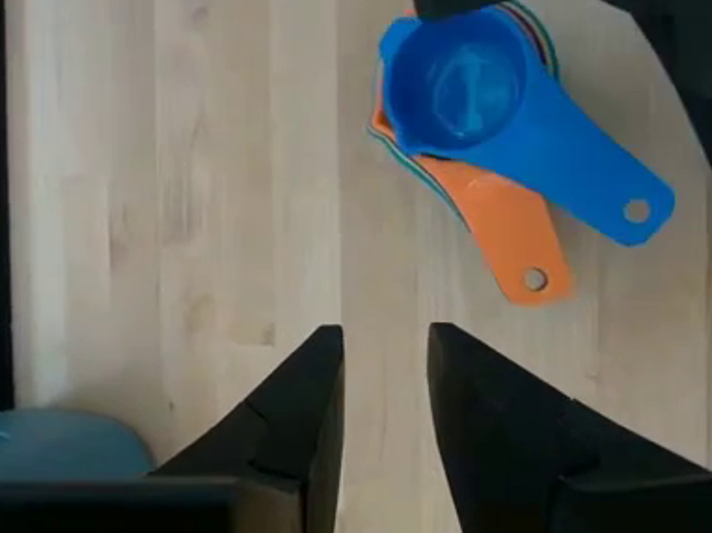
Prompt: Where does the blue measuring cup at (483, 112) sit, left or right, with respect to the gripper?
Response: Right

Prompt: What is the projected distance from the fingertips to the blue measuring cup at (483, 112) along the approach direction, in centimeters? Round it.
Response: 18 centimeters

